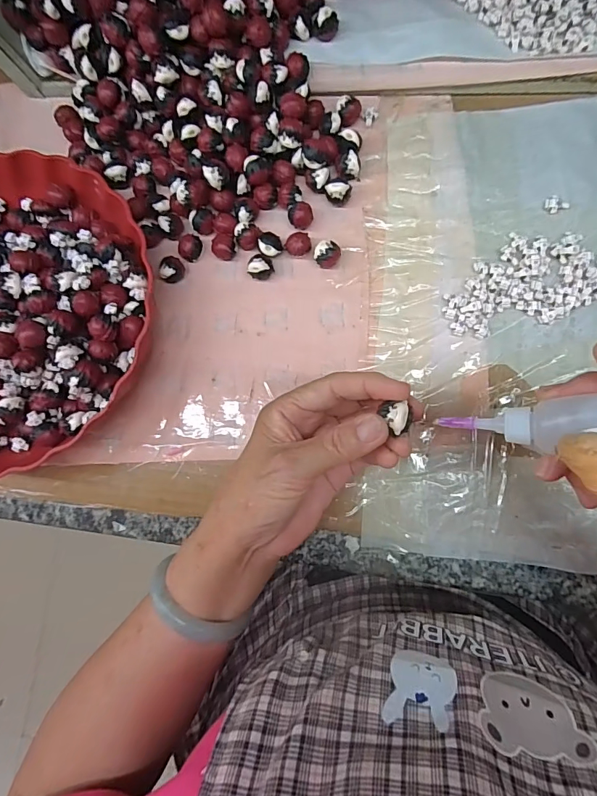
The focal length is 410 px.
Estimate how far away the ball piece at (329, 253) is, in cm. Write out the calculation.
Edge pixels: (327, 240), (327, 269)
Actual size ≈ 2.2 cm
Size in the image = 269 - 240 = 29 px
Distance from the camera = focal length * actual size / size in the image = 410 * 2.2 / 29 = 31.1 cm
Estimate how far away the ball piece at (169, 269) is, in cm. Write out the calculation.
Edge pixels: (171, 255), (171, 284)
Actual size ≈ 2.3 cm
Size in the image = 284 - 255 = 29 px
Distance from the camera = focal length * actual size / size in the image = 410 * 2.3 / 29 = 32.5 cm
